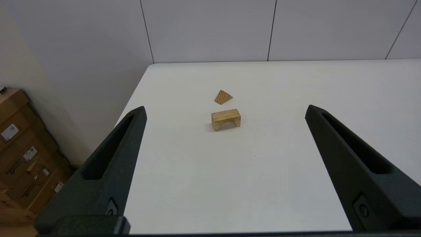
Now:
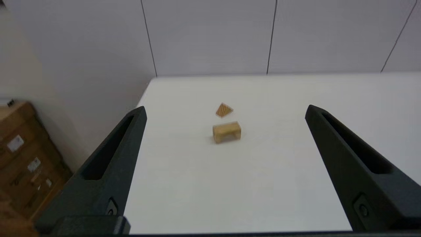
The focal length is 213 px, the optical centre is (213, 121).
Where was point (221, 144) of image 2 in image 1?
[220, 131]
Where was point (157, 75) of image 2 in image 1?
[154, 62]
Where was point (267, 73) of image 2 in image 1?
[267, 60]
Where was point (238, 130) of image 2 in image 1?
[237, 117]
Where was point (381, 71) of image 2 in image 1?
[385, 58]
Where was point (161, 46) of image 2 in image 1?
[158, 31]
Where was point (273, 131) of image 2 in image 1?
[274, 119]
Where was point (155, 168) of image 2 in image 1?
[152, 155]
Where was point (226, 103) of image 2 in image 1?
[225, 91]
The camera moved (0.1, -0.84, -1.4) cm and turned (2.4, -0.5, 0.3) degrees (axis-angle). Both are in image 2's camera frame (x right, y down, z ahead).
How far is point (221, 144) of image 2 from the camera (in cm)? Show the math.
In image 1: (220, 131)
Lens distortion: small
Without the rotation = (220, 131) rotated by (-2.4, 0.5, -0.3) degrees = (222, 140)
Disparity in y = 140 - 144 = -4 px, too small to triangulate
Estimated depth ≈ 48.7 cm
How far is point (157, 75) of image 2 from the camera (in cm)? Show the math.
In image 1: (154, 62)
Lens distortion: small
Without the rotation = (154, 62) rotated by (-2.4, 0.5, -0.3) degrees = (156, 72)
Disparity in y = 72 - 75 = -3 px, too small to triangulate
Estimated depth ≈ 78.1 cm
